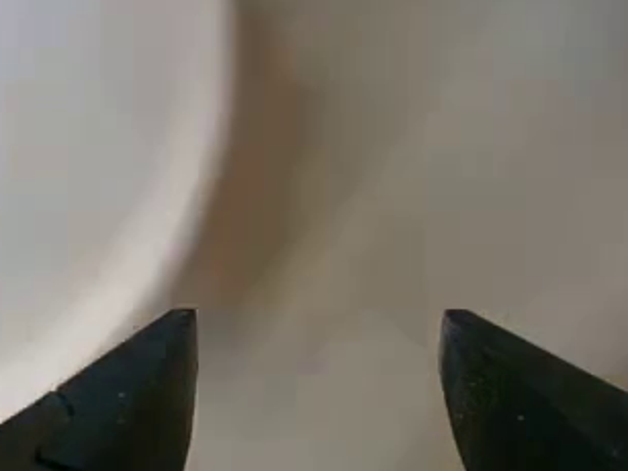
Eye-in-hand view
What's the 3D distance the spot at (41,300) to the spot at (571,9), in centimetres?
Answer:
~13.9 cm
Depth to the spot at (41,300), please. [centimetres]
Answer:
~15.2 cm
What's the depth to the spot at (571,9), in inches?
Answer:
~6.0 in
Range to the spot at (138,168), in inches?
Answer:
~5.9 in
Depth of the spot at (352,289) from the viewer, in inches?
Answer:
~6.2 in
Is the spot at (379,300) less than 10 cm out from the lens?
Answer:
no
